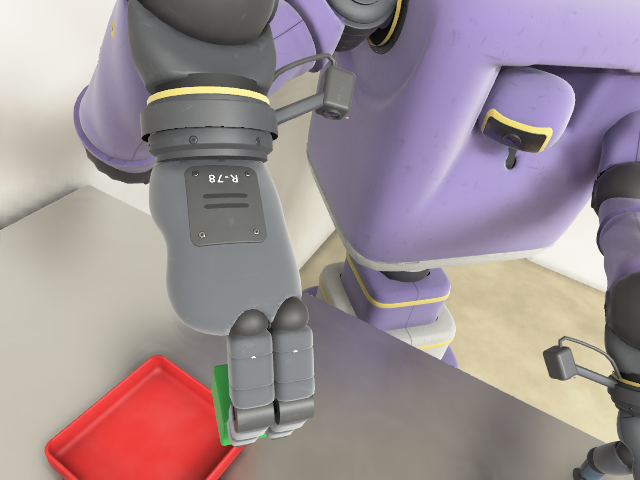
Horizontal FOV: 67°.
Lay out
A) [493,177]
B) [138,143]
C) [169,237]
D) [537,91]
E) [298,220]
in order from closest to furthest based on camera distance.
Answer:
[169,237], [138,143], [537,91], [493,177], [298,220]

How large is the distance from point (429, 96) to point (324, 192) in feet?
1.074

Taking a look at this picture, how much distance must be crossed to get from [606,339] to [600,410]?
1544mm

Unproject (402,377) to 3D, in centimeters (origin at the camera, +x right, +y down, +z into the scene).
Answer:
(9.4, 15.7, 55.4)

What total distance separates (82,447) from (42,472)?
3.4cm

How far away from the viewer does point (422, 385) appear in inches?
21.66

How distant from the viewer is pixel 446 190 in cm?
68.1

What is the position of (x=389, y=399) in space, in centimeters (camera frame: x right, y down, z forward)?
(7.6, 17.4, 52.9)

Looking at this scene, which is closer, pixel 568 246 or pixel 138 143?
pixel 138 143

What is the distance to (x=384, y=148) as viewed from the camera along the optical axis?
2.076ft

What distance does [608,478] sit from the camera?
19.64 inches

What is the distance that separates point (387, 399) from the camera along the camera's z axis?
1.734 feet

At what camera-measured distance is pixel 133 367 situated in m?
0.509

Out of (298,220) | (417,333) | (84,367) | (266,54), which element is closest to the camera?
(266,54)

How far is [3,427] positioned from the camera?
0.441m

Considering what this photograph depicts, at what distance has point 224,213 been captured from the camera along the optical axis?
0.719 ft

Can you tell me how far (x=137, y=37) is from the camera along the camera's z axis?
21.4 cm

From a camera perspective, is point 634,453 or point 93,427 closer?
point 634,453

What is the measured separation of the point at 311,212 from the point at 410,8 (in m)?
1.290

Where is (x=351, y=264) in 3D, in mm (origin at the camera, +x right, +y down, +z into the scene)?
(68, 53, 1054)

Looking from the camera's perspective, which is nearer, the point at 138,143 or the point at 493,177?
the point at 138,143

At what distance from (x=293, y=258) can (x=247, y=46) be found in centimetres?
10.6

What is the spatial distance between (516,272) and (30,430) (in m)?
2.125
